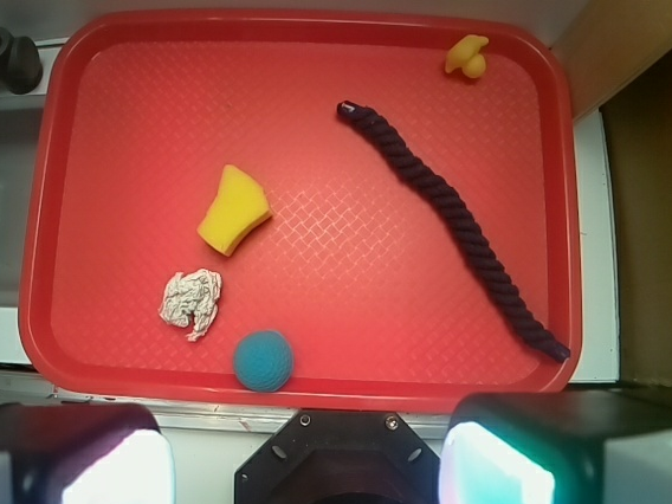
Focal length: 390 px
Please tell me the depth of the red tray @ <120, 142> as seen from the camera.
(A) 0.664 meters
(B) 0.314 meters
(B) 0.314 meters
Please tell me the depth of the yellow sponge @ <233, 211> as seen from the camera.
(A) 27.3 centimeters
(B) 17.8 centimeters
(A) 27.3 centimeters
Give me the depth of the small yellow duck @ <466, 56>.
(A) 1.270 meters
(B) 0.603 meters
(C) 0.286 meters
(C) 0.286 meters
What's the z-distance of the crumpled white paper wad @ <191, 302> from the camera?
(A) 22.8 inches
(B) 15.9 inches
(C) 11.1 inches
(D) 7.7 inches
(C) 11.1 inches
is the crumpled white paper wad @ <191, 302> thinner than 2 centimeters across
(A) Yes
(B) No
(B) No
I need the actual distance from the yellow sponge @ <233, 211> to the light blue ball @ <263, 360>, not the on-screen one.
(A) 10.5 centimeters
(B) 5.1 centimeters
(A) 10.5 centimeters
